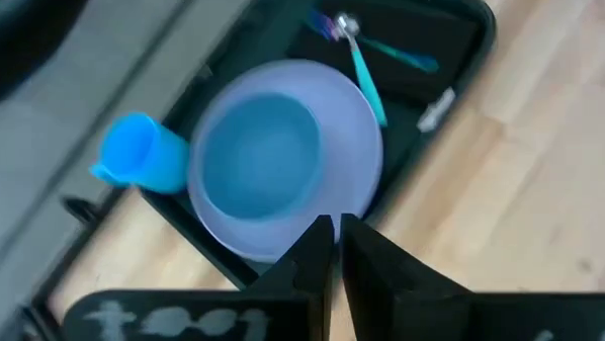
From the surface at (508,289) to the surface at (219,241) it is 32 centimeters.
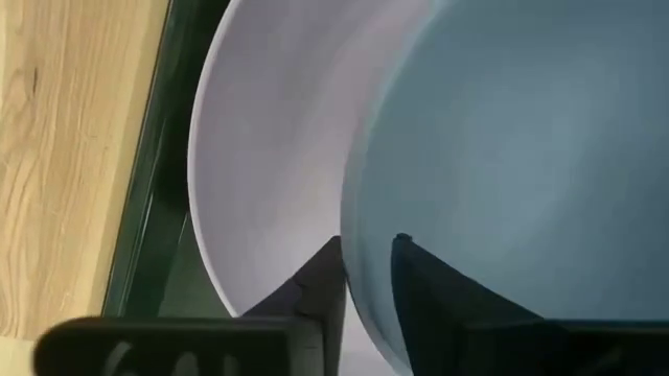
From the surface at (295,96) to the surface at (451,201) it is 7 centimeters.
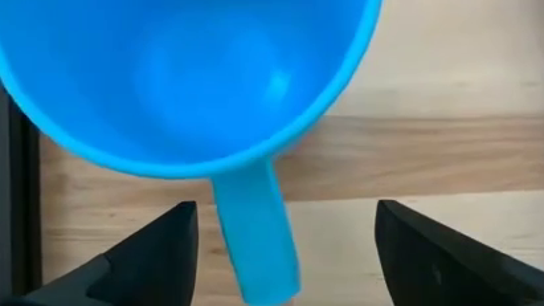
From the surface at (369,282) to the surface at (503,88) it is 9 centimeters.
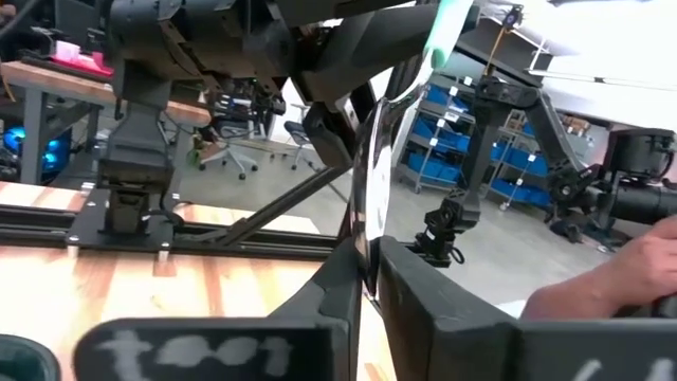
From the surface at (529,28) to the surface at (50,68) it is 543 centimeters.
